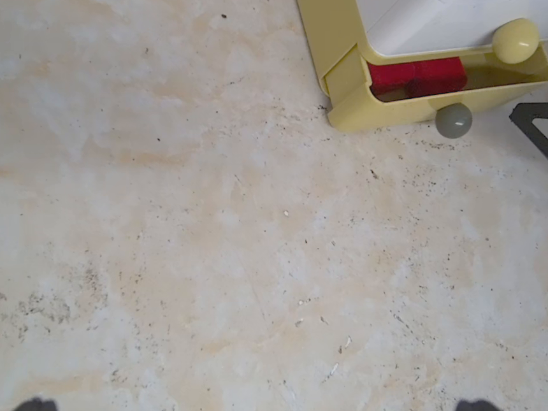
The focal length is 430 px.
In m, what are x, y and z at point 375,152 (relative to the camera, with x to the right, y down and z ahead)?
(0.087, -0.044, 0.378)

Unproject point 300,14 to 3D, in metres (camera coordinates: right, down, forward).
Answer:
(0.022, -0.151, 0.352)

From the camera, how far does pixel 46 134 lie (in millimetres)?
273

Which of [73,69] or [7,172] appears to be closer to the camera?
[7,172]

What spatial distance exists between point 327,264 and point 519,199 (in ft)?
0.732

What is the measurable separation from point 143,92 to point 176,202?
80 millimetres

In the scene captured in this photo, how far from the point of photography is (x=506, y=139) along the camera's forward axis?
1.453ft

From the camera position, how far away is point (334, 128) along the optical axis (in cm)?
36.3

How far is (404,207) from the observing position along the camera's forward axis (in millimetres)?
381

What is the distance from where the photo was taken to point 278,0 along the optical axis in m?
0.362

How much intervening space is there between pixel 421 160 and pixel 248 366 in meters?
0.226

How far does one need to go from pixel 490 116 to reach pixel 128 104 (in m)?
0.351

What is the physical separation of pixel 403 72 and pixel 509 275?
0.671ft

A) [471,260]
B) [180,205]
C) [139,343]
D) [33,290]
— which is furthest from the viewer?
[471,260]

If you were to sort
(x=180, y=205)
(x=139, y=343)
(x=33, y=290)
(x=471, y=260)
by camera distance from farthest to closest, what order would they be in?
(x=471, y=260)
(x=180, y=205)
(x=139, y=343)
(x=33, y=290)

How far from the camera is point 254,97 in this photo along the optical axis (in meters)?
0.338

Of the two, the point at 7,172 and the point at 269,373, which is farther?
the point at 269,373

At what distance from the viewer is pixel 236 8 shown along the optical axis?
34.4 cm

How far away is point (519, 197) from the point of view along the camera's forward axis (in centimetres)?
43.7

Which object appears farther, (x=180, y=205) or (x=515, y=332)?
(x=515, y=332)

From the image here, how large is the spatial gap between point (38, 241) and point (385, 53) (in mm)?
256

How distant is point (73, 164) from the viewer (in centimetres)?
27.7

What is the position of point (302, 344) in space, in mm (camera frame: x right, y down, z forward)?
(19, 94, 324)
